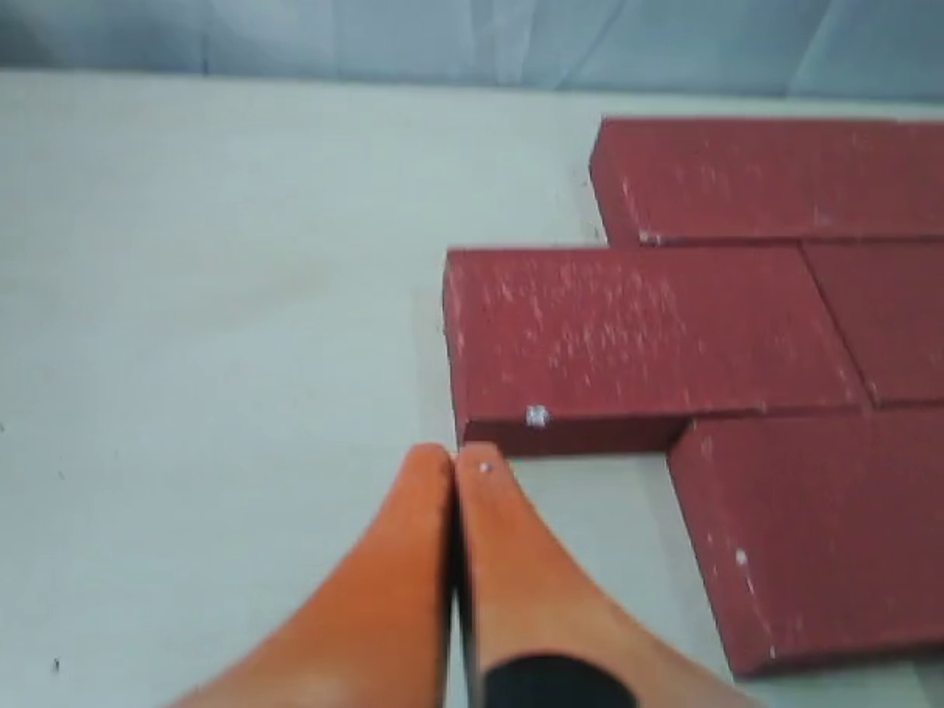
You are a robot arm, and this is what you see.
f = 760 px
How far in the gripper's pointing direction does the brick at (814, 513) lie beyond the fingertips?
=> 23.6 cm ahead.
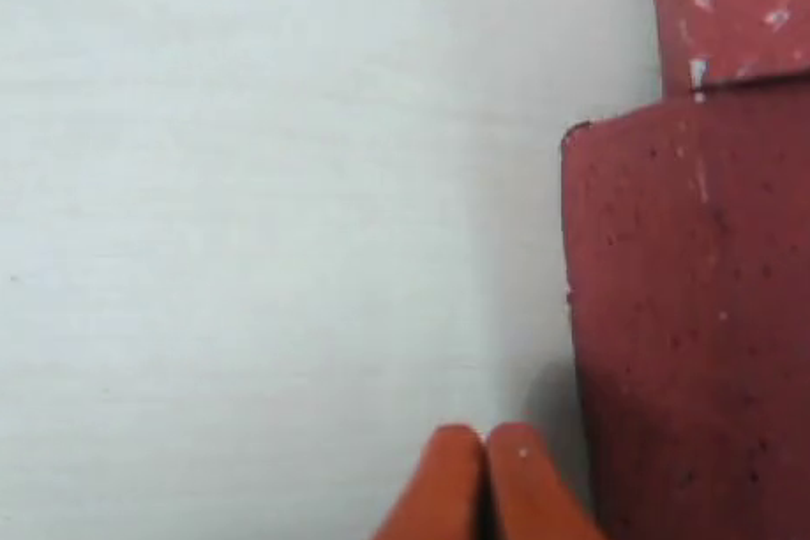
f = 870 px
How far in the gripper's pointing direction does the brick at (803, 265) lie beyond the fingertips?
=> 1.1 cm ahead.
